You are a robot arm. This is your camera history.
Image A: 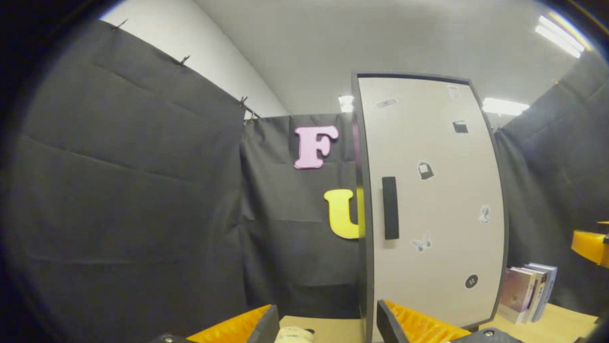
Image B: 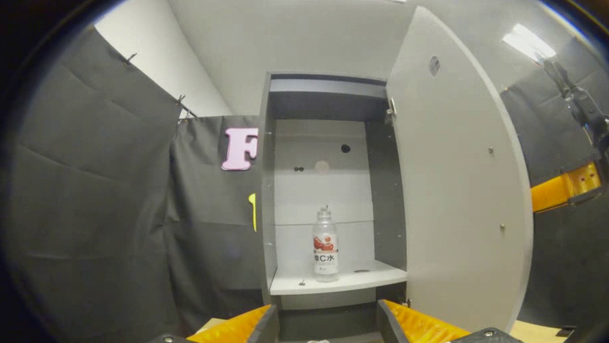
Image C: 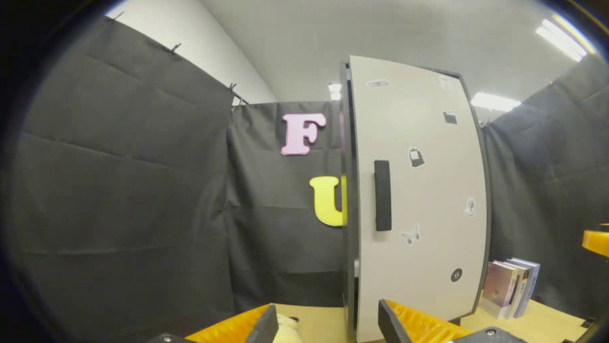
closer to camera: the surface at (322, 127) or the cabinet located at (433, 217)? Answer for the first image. the cabinet located at (433, 217)
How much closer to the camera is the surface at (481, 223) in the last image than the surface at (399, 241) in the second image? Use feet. 0.5 feet
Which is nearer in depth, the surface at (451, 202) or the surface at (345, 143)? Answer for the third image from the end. the surface at (451, 202)
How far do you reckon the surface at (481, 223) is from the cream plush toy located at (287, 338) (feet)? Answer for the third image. 1.9 feet
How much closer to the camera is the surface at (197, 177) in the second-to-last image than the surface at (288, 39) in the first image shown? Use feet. 2.3 feet
